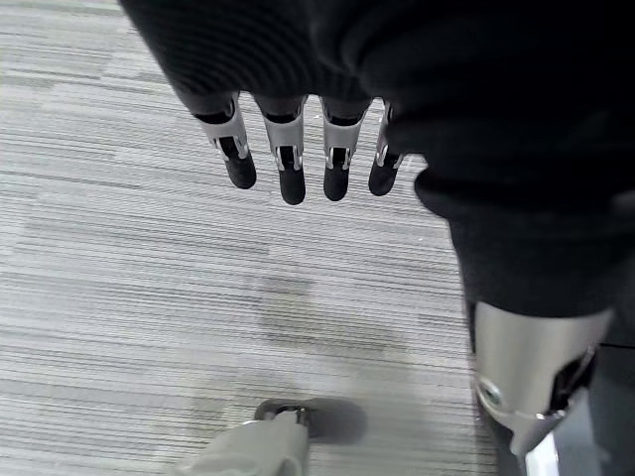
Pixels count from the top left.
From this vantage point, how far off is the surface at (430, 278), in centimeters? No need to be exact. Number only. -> 59
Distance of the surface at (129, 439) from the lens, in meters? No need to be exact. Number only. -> 0.45
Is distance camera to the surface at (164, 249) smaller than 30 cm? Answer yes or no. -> No
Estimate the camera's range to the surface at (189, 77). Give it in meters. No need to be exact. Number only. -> 0.08
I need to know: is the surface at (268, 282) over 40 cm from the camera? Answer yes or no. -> Yes
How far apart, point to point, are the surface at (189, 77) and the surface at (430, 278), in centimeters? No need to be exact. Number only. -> 57
